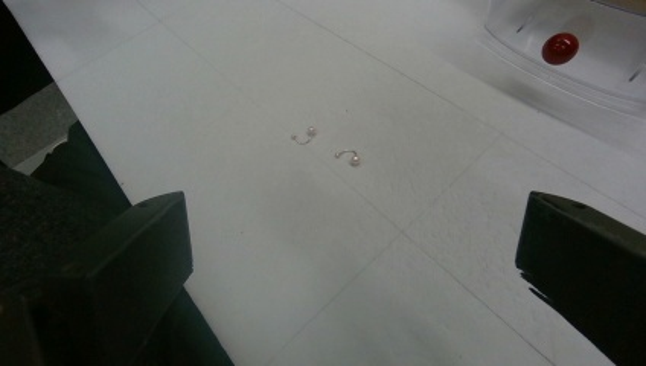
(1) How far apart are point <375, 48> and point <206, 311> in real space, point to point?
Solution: Close to 21.9 cm.
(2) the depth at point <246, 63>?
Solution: Around 27.1 cm.
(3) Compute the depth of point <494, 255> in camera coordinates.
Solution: The camera is 17.0 cm from point <494, 255>.
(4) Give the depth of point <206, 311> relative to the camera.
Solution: It's roughly 17.7 cm from the lens.
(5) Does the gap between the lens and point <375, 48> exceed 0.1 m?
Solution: yes
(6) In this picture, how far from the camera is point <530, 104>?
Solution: Approximately 21.3 cm.
